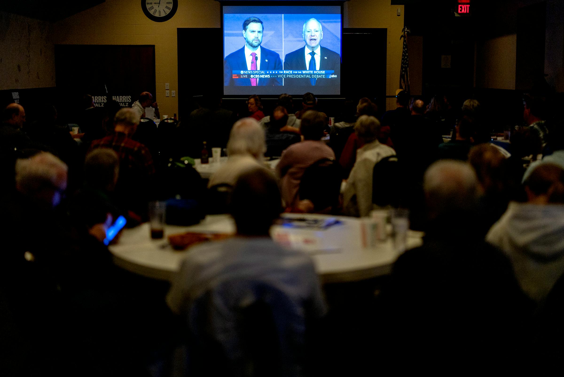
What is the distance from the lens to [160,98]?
11000 millimetres

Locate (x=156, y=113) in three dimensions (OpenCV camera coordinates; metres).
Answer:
(-2.20, -1.31, 9.95)

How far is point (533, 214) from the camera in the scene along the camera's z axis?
2.22m

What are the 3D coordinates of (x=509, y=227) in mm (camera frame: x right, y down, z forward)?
(901, 156, 2256)

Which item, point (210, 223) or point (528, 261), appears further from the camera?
point (210, 223)

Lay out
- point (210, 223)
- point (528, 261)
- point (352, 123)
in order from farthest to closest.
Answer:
point (352, 123) → point (210, 223) → point (528, 261)

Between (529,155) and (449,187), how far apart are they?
3452 mm

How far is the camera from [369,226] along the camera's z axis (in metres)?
2.46

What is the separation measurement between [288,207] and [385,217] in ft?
5.61

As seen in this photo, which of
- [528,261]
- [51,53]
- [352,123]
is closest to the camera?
[528,261]

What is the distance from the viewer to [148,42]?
10891mm

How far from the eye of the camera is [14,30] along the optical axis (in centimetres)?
859

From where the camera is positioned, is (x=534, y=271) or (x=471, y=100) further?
(x=471, y=100)

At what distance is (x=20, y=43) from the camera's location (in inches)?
353

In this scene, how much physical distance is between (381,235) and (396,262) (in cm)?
63

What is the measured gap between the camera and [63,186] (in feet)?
8.37

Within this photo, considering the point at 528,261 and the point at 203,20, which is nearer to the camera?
the point at 528,261

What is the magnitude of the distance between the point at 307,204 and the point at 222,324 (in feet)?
7.24

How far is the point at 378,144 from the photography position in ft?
14.4

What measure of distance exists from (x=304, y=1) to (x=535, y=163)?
7.76 m

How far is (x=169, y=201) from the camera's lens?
2.84m

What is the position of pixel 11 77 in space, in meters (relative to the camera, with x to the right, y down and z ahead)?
(-4.04, -1.66, 8.49)

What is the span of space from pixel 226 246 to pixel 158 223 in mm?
1006
